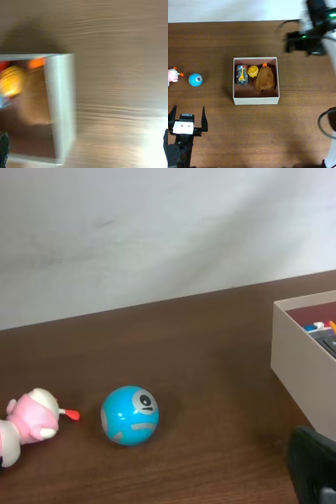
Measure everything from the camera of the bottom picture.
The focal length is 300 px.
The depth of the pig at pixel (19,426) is 32.0 centimetres.
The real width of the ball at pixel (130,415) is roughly 5.7 centimetres.
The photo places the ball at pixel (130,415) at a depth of 28.6 centimetres.
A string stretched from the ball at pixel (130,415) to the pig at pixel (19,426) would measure 12.6 centimetres.
